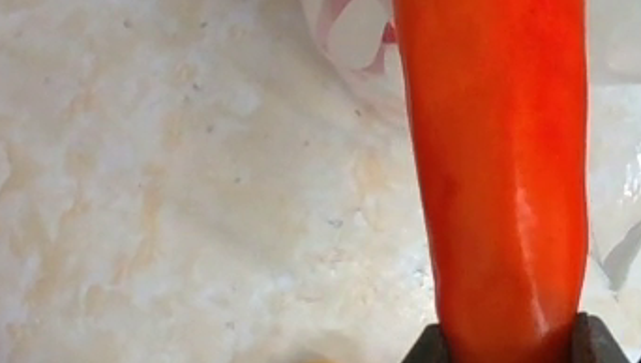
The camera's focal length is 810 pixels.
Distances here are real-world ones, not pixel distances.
Input: For the log: distance between the spot at pixel (223,330) and the spot at pixel (392,328)? Use a full sentence.
Output: Going straight from the spot at pixel (223,330) to the spot at pixel (392,328) covers 8.0 centimetres.
Input: Distance of the spot at pixel (527,193) from the lens? Use a full sentence.
Output: The range from the camera to the spot at pixel (527,193) is 12.8 centimetres.
Input: Is the spot at pixel (83,29) more than 70 centimetres from where the picture was taken?
Output: no
Input: The spot at pixel (250,289) — depth? Use a full sentence.
Output: Relative to the camera, the spot at pixel (250,289) sits at a depth of 40.2 centimetres.
Input: Depth of the spot at pixel (223,330) from the viewer? Use a full sentence.
Output: The range from the camera to the spot at pixel (223,330) is 40.3 centimetres.
Input: Less than 20 centimetres from the camera: is that where the spot at pixel (392,328) is?
Output: no
